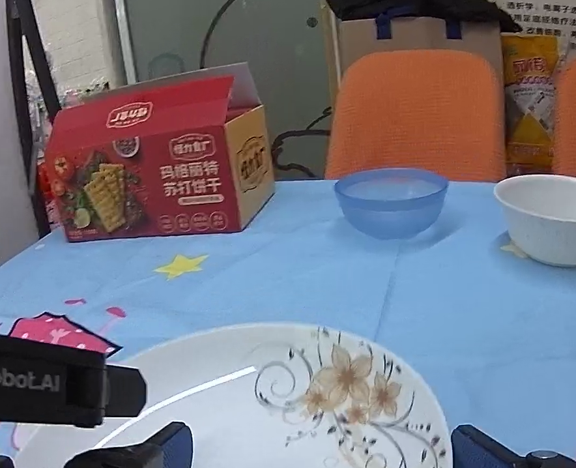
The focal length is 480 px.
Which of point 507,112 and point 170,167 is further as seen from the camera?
point 507,112

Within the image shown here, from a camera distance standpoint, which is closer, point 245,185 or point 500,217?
point 500,217

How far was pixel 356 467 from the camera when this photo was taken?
6.72 inches

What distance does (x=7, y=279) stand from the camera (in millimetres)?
472

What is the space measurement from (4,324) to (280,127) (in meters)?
1.348

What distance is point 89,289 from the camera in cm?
40.8

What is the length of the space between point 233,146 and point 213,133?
26 millimetres

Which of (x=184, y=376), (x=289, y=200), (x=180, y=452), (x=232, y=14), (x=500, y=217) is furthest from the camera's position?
(x=232, y=14)

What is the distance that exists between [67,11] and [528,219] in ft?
6.614

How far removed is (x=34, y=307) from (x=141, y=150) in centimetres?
18.3

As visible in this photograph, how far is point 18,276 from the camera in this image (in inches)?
18.55

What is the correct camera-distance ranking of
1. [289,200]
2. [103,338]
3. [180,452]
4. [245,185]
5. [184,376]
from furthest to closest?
[289,200]
[245,185]
[103,338]
[184,376]
[180,452]

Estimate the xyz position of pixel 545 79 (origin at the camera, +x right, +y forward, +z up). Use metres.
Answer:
(0.675, 1.137, 0.440)

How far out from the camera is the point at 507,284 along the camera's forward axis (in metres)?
0.320

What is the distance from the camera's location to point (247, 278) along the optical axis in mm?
383

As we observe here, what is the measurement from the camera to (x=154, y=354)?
0.749 ft

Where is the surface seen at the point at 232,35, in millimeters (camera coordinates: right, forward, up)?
(-192, 1554, 677)

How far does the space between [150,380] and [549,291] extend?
0.867 ft

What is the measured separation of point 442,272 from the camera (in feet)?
1.149

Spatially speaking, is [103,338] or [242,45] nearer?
[103,338]

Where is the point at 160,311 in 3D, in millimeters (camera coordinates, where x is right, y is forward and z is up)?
(-95, 349, -55)

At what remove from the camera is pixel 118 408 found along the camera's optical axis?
0.130 metres

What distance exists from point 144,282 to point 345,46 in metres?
1.018
